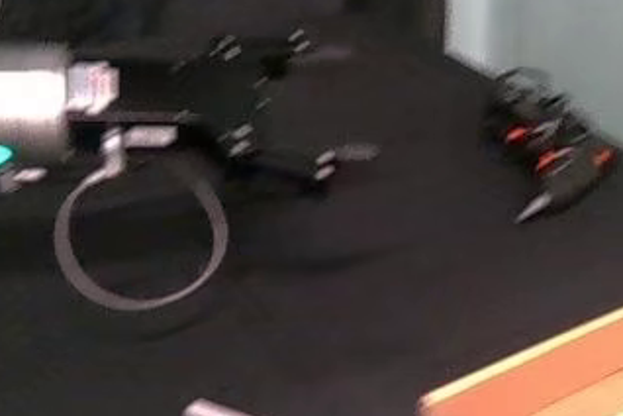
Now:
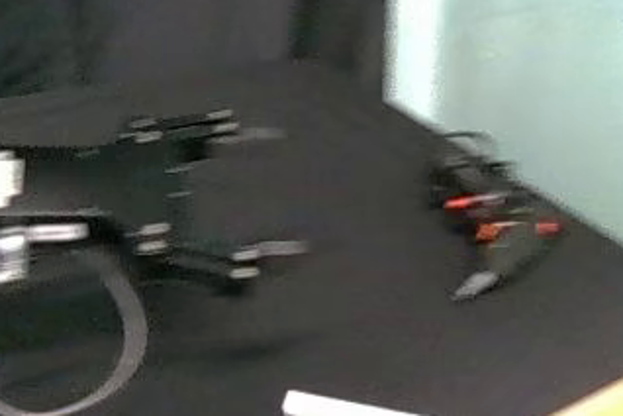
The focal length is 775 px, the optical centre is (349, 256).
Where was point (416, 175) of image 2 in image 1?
[474, 114]
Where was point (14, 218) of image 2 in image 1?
[113, 123]
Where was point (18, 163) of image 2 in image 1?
[115, 73]
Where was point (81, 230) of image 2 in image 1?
[172, 134]
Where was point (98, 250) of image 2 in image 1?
[186, 157]
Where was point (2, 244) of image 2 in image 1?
[104, 145]
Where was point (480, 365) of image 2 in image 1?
[539, 278]
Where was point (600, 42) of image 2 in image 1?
out of view
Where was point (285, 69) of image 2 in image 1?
[343, 22]
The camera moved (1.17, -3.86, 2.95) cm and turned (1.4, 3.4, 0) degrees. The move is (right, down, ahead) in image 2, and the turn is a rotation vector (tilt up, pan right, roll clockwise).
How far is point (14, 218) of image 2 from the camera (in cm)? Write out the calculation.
Same point in image 1: (113, 123)
Lens distortion: small
Without the rotation = (113, 123) rotated by (-1.4, -3.4, 0) degrees = (63, 140)
Parallax in y = 140 − 218 = -78 px
Pixels from centre = 140 − 256 = -116 px
Depth = (focal length × move down − pixels from centre × move ahead) / parallax = (775 × (-3.86) − (-116) × 2.95) / (-78) = (-2991.5 − (-342.2)) / (-78) = -2649.3 / (-78) = 34.0 cm
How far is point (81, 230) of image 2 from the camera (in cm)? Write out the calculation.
Same point in image 1: (172, 134)
Lens distortion: small
Without the rotation = (172, 134) rotated by (-1.4, -3.4, 0) degrees = (124, 152)
Parallax in y = 152 − 230 = -78 px
Pixels from centre = 152 − 256 = -104 px
Depth = (focal length × move down − pixels from centre × move ahead) / parallax = (775 × (-3.86) − (-104) × 2.95) / (-78) = (-2991.5 − (-306.8)) / (-78) = -2684.7 / (-78) = 34.4 cm
